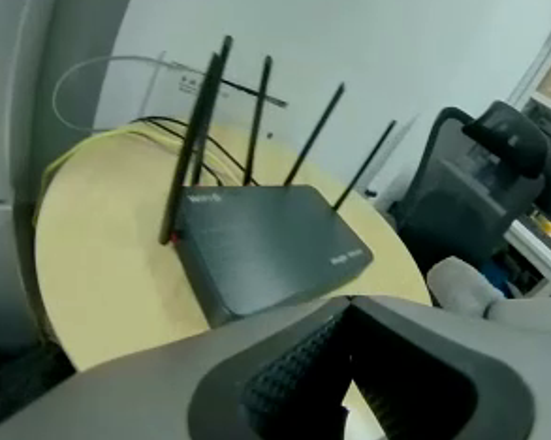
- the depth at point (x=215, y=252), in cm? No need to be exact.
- 31 centimeters
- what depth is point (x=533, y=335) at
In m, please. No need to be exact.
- 0.06 meters
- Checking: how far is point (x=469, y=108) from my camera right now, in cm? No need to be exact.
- 120 centimeters
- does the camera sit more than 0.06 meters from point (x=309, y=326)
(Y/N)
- Y
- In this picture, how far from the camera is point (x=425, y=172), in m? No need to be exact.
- 0.89 meters
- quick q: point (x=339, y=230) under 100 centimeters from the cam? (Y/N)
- Y
